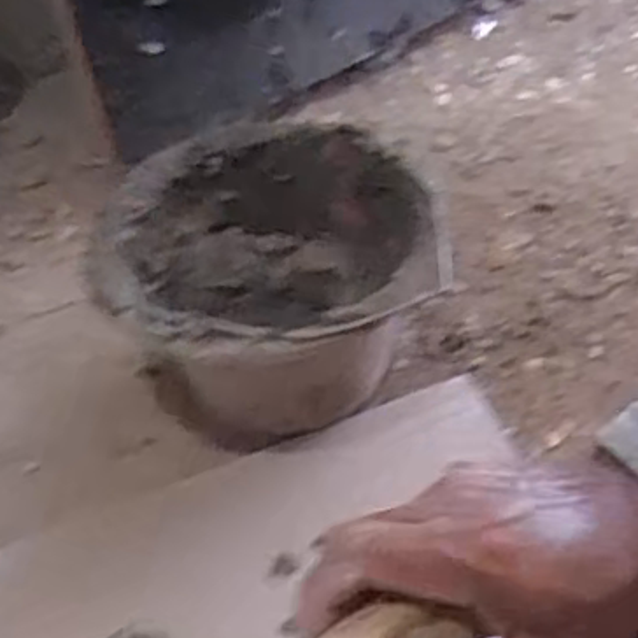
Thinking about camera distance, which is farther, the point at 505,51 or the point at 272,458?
the point at 505,51

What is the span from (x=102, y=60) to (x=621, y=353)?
53.4 cm

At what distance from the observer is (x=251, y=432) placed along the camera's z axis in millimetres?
814

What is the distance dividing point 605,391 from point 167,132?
50.6 cm

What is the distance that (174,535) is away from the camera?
2.497ft

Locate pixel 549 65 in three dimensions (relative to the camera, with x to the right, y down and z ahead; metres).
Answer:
(0.256, -0.282, 1.111)

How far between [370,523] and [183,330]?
0.338m

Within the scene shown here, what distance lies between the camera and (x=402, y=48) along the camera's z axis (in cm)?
113.5

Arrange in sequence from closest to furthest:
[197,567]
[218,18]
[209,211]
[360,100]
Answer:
[197,567] < [209,211] < [218,18] < [360,100]

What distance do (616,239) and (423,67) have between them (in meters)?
0.332

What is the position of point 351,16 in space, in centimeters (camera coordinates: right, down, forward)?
(3.4, -31.9, 106.7)

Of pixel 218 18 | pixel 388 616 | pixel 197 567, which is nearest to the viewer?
pixel 388 616

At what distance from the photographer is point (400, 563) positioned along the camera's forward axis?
0.344 m

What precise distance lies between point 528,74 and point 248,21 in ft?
1.049

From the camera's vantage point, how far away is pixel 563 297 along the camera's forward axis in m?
0.879

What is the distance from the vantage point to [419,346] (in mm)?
862

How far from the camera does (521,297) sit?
2.907ft

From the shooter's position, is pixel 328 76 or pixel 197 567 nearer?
pixel 197 567

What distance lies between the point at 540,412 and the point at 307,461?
0.187 metres

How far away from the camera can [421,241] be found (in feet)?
2.501

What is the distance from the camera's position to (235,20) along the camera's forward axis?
38.70 inches

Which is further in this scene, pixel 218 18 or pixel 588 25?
pixel 588 25

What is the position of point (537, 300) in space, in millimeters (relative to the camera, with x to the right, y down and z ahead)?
(190, -16, 879)
